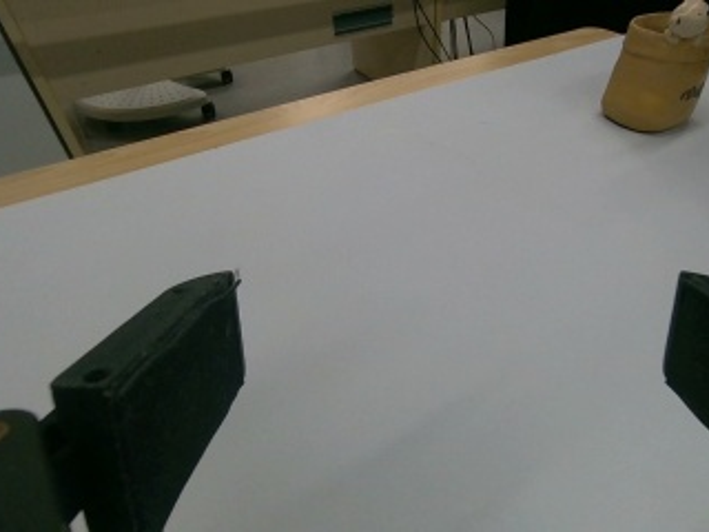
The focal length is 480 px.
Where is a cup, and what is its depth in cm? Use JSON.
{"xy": [663, 65], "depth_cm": 37.5}
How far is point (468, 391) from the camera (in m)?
0.221
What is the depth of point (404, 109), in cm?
44.9
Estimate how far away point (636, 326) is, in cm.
24.9
